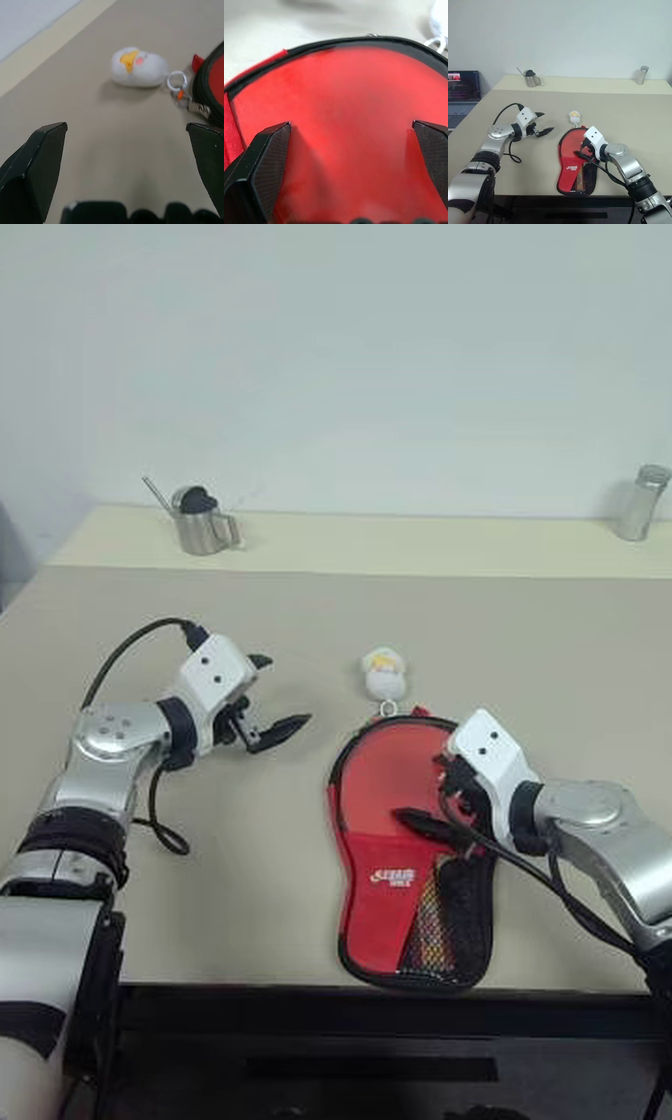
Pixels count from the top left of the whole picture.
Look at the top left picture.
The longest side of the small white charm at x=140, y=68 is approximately 0.061 m.
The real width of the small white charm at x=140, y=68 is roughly 0.039 m.
